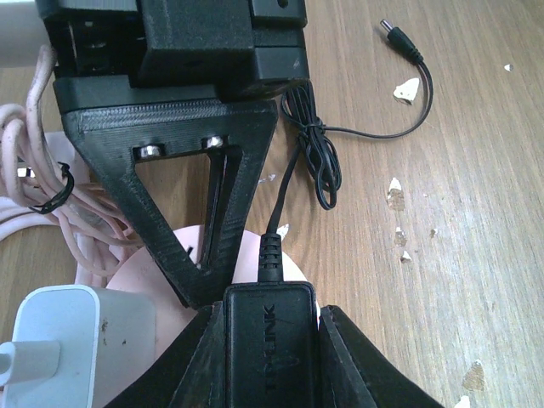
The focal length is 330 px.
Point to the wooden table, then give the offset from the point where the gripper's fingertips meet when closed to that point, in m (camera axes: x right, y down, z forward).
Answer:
(476, 213), offset (0.105, -0.031, 0.075)

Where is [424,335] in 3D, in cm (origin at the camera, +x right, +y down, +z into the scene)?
(7.2, 6.0, 15.5)

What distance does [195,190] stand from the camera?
0.616ft

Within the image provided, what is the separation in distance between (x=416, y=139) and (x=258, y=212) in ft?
0.317

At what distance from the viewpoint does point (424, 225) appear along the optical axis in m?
0.170

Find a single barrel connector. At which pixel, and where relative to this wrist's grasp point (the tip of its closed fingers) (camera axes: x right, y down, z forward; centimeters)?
[395, 38], offset (7.5, -13.7, 10.6)

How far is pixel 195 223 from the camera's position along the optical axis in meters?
0.182

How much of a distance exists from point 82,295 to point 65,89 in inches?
2.36

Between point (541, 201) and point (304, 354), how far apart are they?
15.8 cm

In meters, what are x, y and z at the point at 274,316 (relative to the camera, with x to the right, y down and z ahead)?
(0.001, 0.030, 0.092)

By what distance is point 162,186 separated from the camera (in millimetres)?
190

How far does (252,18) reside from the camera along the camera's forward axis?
3.21 inches

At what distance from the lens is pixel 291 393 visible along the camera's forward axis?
8.7 centimetres

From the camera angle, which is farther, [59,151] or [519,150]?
[59,151]

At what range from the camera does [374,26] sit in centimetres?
21.1

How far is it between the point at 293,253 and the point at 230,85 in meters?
0.097

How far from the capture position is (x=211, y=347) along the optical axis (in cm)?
7.9

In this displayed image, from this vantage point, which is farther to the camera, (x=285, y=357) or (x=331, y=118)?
(x=331, y=118)

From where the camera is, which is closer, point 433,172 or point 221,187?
point 221,187
